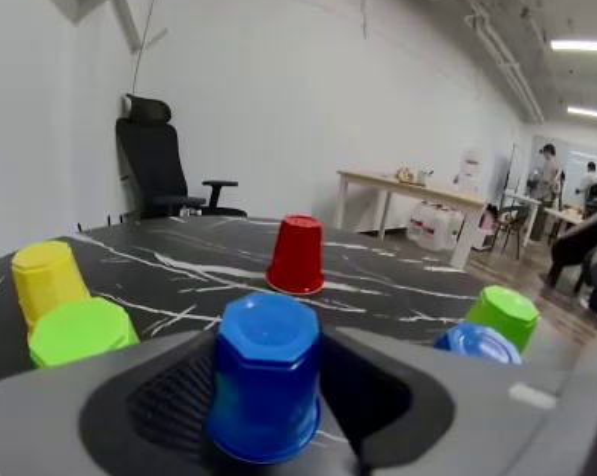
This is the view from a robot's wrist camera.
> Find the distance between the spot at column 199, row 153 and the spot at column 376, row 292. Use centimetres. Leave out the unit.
148.4
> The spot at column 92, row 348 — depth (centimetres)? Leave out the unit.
6.6
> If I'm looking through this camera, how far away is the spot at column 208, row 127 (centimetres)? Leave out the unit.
134.4
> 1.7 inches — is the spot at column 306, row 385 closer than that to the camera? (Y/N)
N
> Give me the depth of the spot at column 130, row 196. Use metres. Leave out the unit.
1.058
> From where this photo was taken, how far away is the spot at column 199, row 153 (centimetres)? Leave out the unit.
138.3
